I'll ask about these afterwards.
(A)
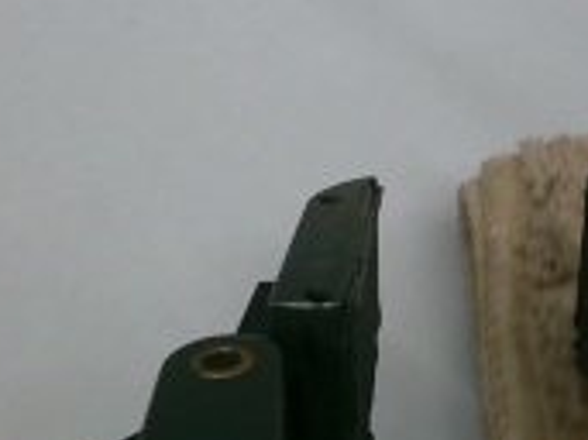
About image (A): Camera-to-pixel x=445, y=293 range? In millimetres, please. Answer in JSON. {"value_mm": 128}
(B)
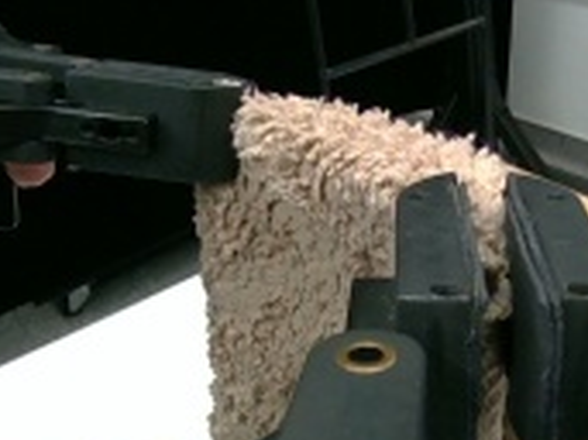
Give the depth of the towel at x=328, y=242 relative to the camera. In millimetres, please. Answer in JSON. {"value_mm": 160}
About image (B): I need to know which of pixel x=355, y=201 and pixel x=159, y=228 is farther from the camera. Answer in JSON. {"value": "pixel x=159, y=228"}
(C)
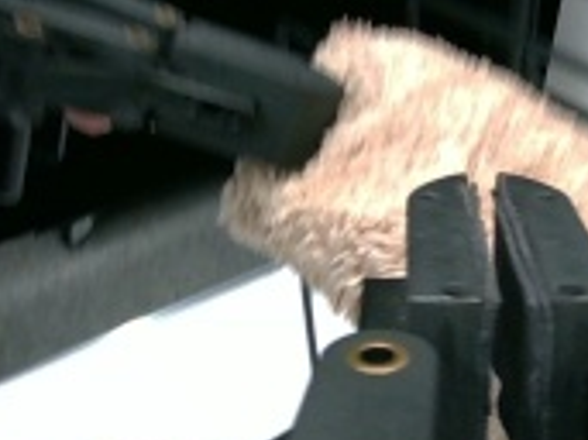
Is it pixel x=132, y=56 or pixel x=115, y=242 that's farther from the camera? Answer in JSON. {"value": "pixel x=115, y=242"}
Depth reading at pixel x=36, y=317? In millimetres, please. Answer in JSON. {"value_mm": 1504}
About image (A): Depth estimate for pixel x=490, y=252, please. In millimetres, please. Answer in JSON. {"value_mm": 118}
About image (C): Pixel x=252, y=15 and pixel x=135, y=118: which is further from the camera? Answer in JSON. {"value": "pixel x=252, y=15"}
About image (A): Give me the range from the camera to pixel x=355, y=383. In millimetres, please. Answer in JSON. {"value_mm": 76}
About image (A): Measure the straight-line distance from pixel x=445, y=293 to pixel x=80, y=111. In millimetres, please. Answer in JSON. {"value_mm": 83}
